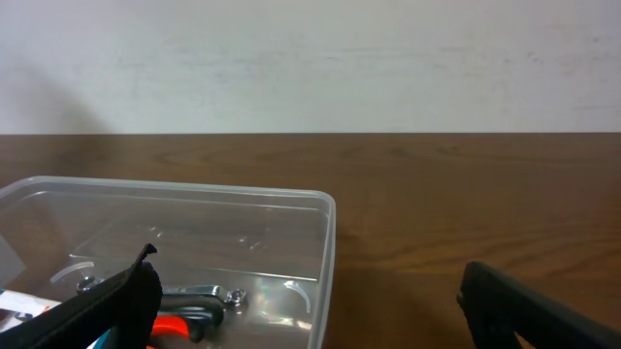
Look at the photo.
need to line the fingers up with the container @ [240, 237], which way, left or right?
Answer:
Left.
How much farther forward along the approach axis is the container than the fingertips? Report lengths in centimetres.
Answer:
17.9 centimetres.
